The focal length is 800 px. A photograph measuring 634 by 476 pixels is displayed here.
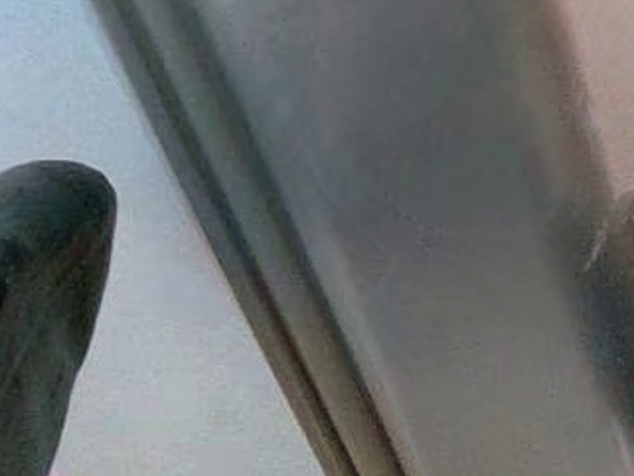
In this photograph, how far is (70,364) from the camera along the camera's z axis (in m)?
0.088

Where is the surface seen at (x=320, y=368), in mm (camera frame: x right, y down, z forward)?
(1, 18, 113)

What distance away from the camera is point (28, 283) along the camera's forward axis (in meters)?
0.072

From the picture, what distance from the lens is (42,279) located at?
75 millimetres

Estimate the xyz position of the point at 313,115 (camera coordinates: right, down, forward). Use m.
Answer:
(-0.001, -0.016, 0.101)

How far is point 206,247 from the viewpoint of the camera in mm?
118

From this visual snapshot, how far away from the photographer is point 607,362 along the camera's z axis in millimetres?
95

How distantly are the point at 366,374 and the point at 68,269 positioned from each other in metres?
0.049

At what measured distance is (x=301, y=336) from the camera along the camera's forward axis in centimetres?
11.1

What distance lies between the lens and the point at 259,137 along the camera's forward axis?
10.2 centimetres

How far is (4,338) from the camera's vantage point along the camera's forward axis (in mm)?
68

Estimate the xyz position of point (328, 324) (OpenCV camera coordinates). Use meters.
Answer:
(0.002, 0.012, 0.111)

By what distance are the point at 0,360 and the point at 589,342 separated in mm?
65

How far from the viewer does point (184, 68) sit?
0.322ft

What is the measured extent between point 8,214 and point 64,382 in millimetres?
22

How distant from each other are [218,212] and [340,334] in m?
0.024
